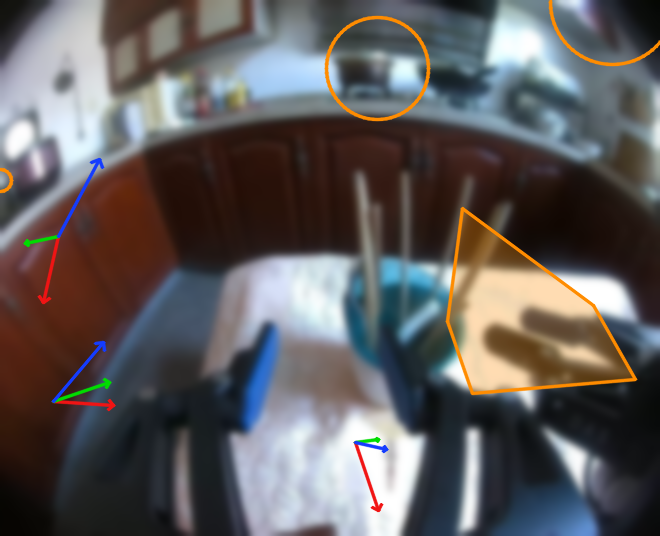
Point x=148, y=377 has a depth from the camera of thirty inches.
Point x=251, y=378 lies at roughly three inches from the camera.
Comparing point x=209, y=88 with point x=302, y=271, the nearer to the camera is point x=302, y=271.
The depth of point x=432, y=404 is three inches.
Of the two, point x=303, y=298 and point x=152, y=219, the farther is point x=152, y=219.
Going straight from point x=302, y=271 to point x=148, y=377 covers thirty-five inches.
